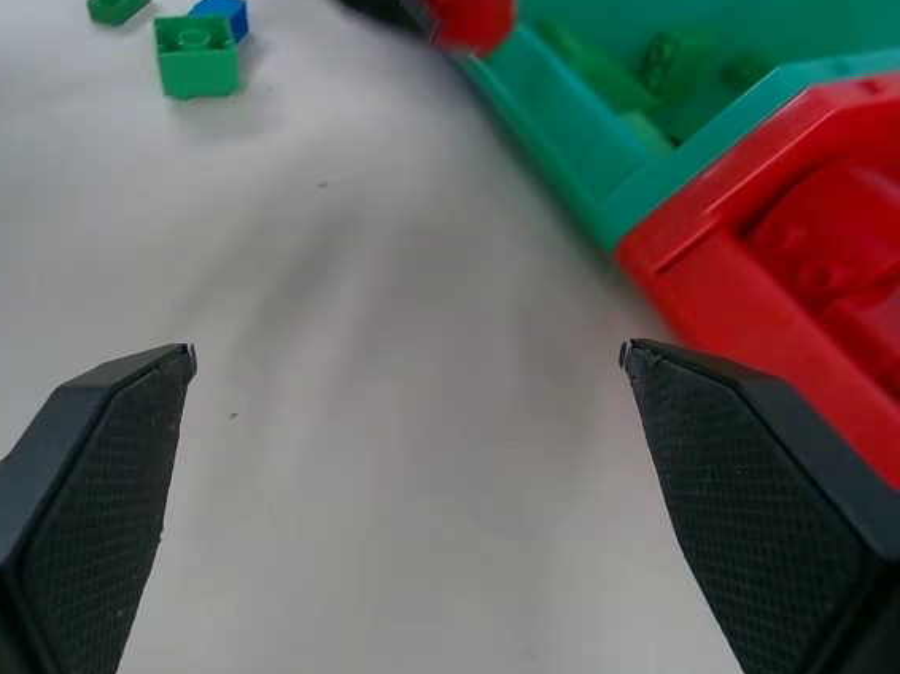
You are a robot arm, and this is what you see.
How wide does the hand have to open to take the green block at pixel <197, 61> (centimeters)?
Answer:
Somewhere near 3.1 cm.
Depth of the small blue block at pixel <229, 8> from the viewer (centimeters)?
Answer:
Estimated at 29.1 cm.
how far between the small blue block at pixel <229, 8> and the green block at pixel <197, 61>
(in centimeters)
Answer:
It comes to 5.4 cm.
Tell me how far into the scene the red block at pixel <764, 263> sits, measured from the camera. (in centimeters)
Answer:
That's 18.4 cm.
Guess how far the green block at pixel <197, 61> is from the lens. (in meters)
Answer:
Looks like 0.254 m.
